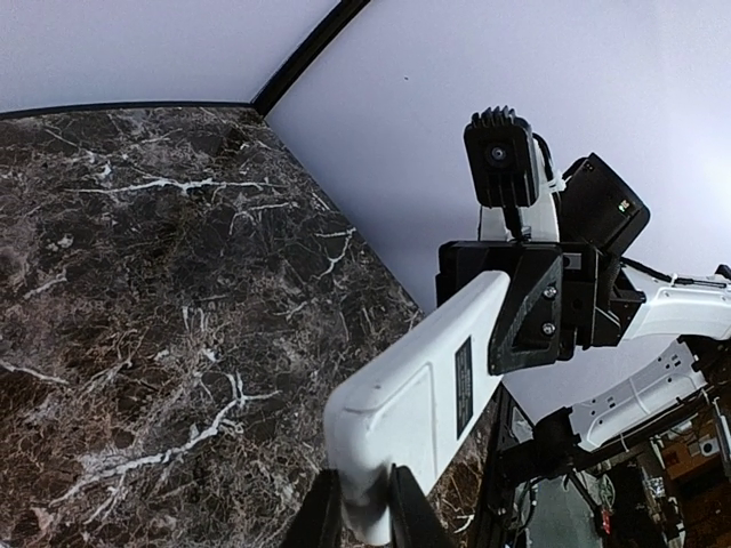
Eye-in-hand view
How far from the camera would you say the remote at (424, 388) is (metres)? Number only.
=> 0.103
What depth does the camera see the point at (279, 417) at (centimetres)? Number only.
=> 34.0
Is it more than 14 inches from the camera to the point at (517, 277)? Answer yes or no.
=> No
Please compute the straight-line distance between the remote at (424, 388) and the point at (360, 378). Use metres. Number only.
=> 0.020
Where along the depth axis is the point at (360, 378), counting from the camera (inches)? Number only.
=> 3.7
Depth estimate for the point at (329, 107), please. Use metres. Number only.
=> 0.695
